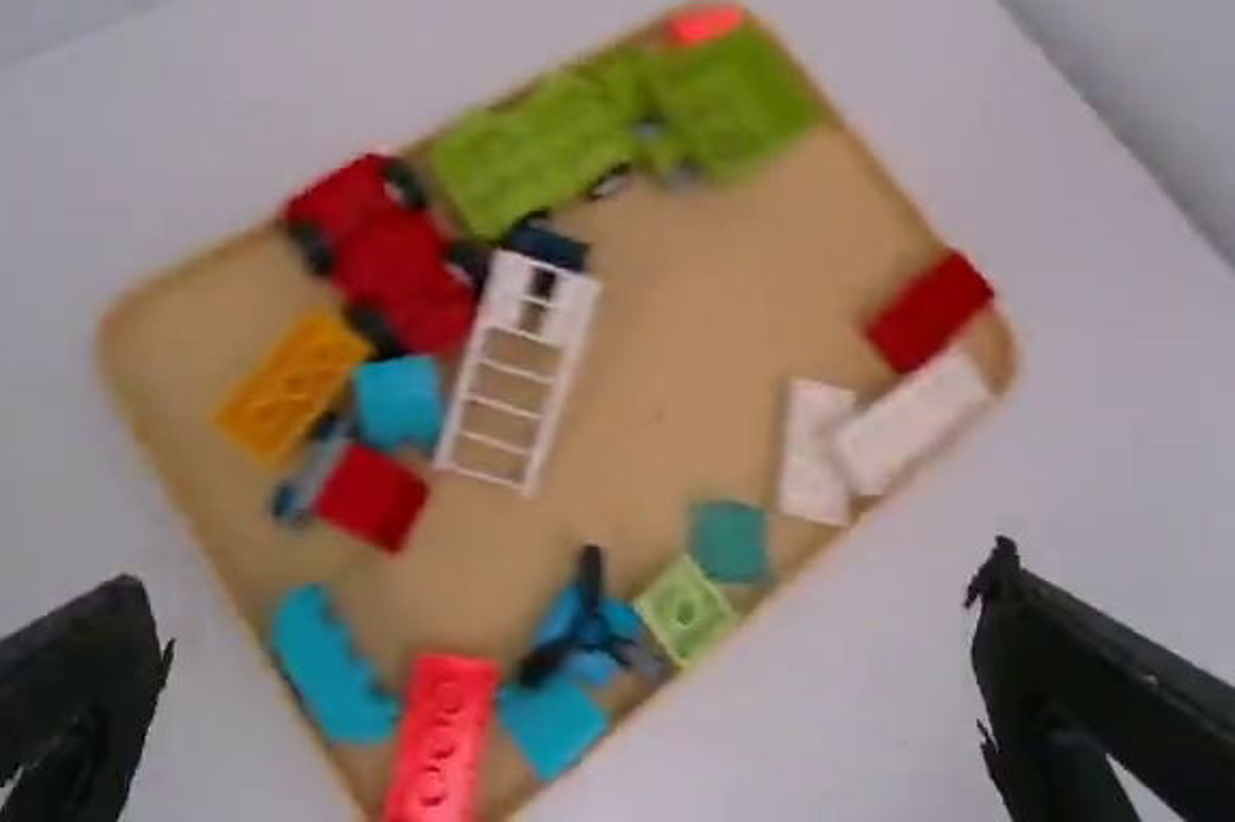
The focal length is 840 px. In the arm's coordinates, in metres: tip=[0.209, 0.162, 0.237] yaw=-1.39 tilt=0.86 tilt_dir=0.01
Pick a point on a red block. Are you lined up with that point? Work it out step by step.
Red block: pixel (949, 293)
Spot straight below the gripper: (441, 645)
Offset right in the image ≈ 0.245 m
Offset up in the image ≈ 0.164 m
Image right, in the arm's axes = (cos(yaw), sin(yaw)) = (cos(-1.39), sin(-1.39)) = (0.180, -0.984)
Image up, in the arm's axes = (-sin(yaw), cos(yaw)) = (0.984, 0.180)
Move = offset right · image right + offset up · image up = 0.245 · (0.180, -0.984) + 0.164 · (0.984, 0.180) = (0.205, -0.212) m
Target = tip + move = (0.209, 0.162) + (0.205, -0.212) = (0.414, -0.050) m
Length of the move = √(0.205² + (-0.212)²) = 0.295 m
Lined up (within 0.02 m)? 0.295 ≥ 0.02, so no
